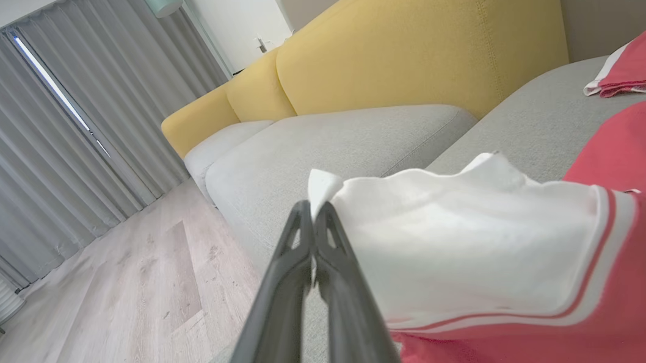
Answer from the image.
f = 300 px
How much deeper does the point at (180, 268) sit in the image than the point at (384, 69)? ~1.9 feet
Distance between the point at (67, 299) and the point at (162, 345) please ~4.6 feet
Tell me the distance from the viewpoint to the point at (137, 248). ~6.7 feet
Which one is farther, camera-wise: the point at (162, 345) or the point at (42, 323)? The point at (42, 323)
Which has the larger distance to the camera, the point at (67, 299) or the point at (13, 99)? The point at (13, 99)
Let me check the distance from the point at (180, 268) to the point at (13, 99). ~8.5 feet
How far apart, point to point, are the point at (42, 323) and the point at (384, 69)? ~7.9 feet
